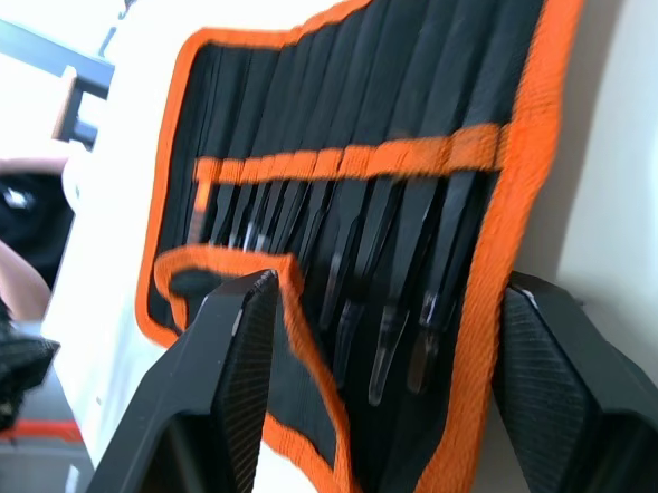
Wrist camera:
Prompt: Distance of the spot at x=263, y=112 relative to the spot at x=350, y=112? Measure in metres. Tell me briefly.
Response: Around 0.062 m.

Prompt: Distance of the spot at x=220, y=262 relative to the spot at x=174, y=113? Measure in metres. Tell me briefly.
Response: Around 0.110 m.

Prompt: Distance of the spot at x=479, y=163 relative to the spot at x=636, y=334? Measure in metres. Tell me briefly.
Response: Around 0.042 m.

Prompt: Depth check: which is nearer the camera, the spot at x=263, y=112 or the spot at x=636, y=334? Answer in a sentence.
Response: The closer one is the spot at x=636, y=334.

Prompt: camera-to-spot at x=350, y=112 minus camera-to-spot at x=579, y=13? Measure in metres. Tell me briefly.
Response: 0.022 m.

